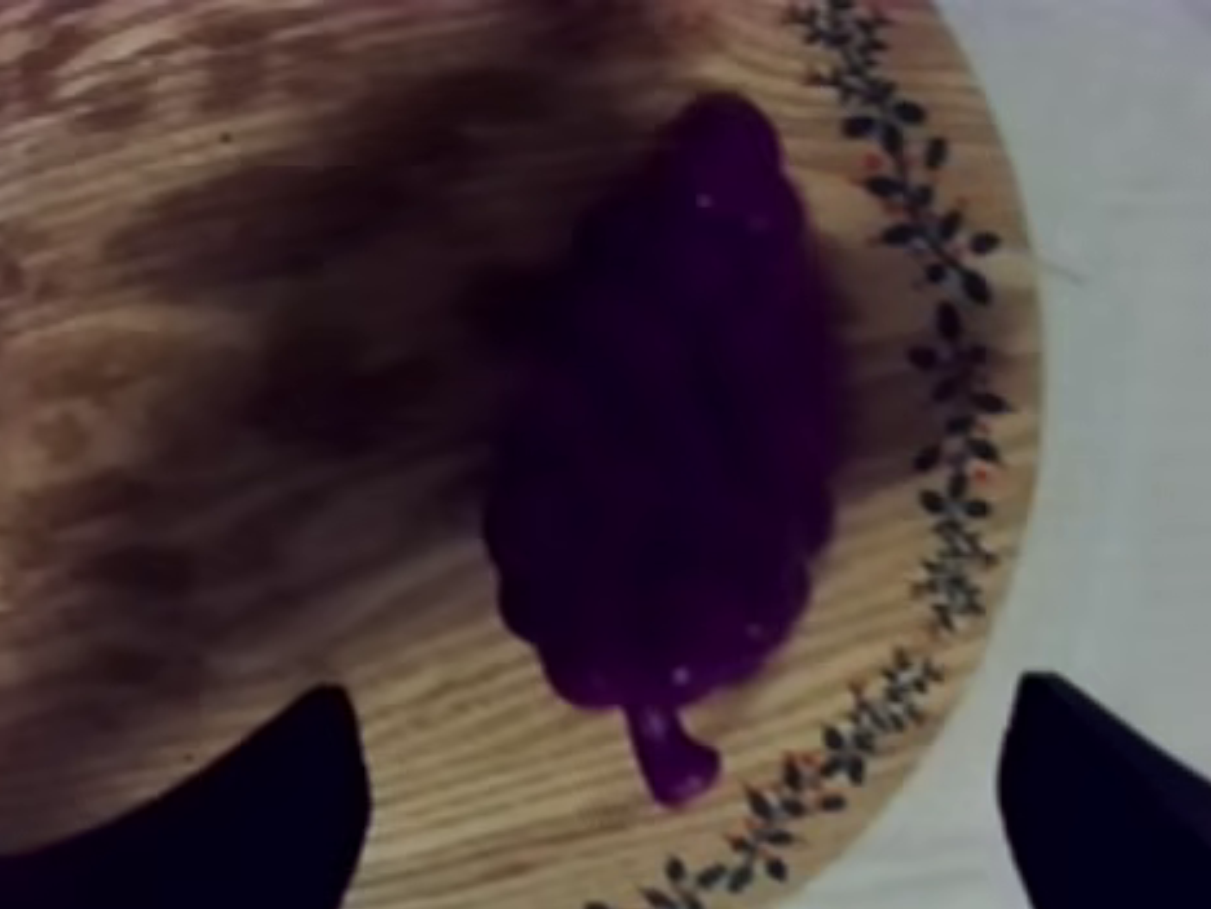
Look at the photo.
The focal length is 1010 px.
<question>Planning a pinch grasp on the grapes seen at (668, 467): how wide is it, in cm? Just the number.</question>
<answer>5.8</answer>
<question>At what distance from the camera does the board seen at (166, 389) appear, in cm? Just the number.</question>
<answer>17.7</answer>
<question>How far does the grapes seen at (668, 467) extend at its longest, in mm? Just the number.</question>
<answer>106</answer>
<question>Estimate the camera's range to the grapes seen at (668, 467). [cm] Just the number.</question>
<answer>16.5</answer>
